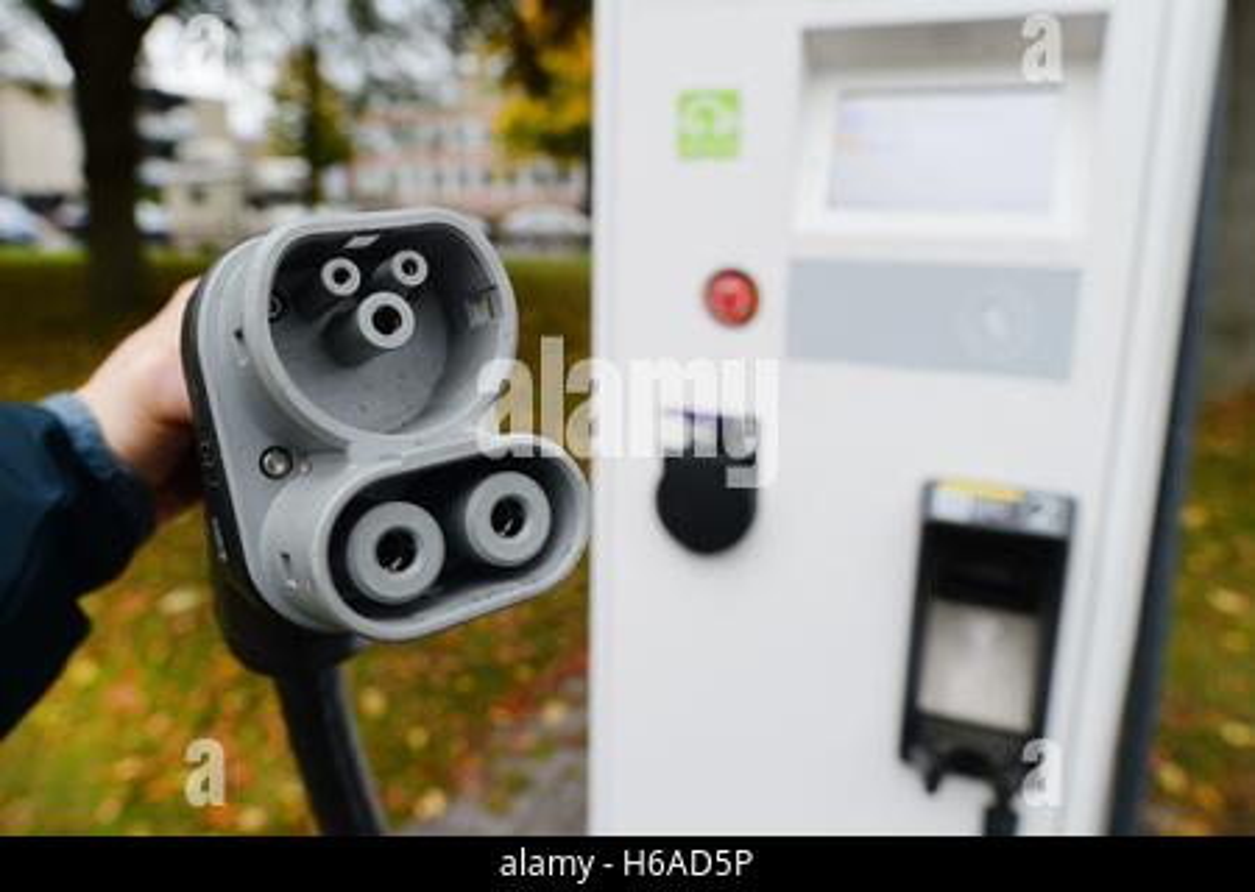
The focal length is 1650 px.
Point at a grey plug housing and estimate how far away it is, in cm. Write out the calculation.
Position in the image: (375, 427)
Endpoints: (291, 227), (453, 623)
Size in pixels = √((453 − 291)² + (623 − 227)²) = 428 px
Real size ≈ 11.5 cm
Distance from the camera = focal length × real size ÷ size in pixels = 1650 × 11.5 ÷ 428 = 44.3 cm
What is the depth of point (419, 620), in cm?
44.0
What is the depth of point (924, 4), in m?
0.655
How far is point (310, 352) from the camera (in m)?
0.447
